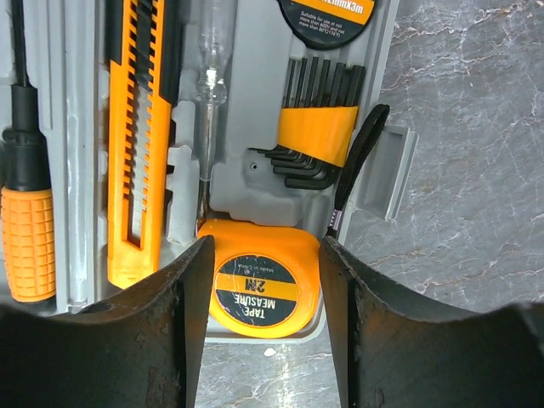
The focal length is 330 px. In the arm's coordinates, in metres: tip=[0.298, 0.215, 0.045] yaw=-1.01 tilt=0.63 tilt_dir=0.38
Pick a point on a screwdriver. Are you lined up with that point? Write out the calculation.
Screwdriver: at (27, 199)
Where the gripper would land, going straight down: (265, 244)
Offset right in the image ≈ -0.100 m
Offset up in the image ≈ 0.024 m
Image right, in the arm's axes = (cos(yaw), sin(yaw)) = (cos(-1.01), sin(-1.01)) = (0.532, -0.847)
Image up, in the arm's axes = (-sin(yaw), cos(yaw)) = (0.847, 0.532)
Move = offset right * image right + offset up * image up = -0.100 * (0.532, -0.847) + 0.024 * (0.847, 0.532) = (-0.033, 0.097) m
Target = tip + move = (0.298, 0.215) + (-0.033, 0.097) = (0.265, 0.312) m
Length of the move = sqrt((-0.033)^2 + 0.097^2) = 0.102 m
Lined up (within 0.02 m)? 0.102 >= 0.02, so no
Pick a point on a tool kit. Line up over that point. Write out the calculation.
Tool kit: at (165, 123)
Where the gripper would land, going straight down: (265, 244)
Offset right in the image ≈ -0.041 m
Offset up in the image ≈ 0.053 m
Image right, in the arm's axes = (cos(yaw), sin(yaw)) = (cos(-1.01), sin(-1.01)) = (0.532, -0.847)
Image up, in the arm's axes = (-sin(yaw), cos(yaw)) = (0.847, 0.532)
Move = offset right * image right + offset up * image up = -0.041 * (0.532, -0.847) + 0.053 * (0.847, 0.532) = (0.023, 0.063) m
Target = tip + move = (0.298, 0.215) + (0.023, 0.063) = (0.321, 0.278) m
Length of the move = sqrt(0.023^2 + 0.063^2) = 0.067 m
Lined up to begin with (within 0.02 m)? 0.067 >= 0.02, so no
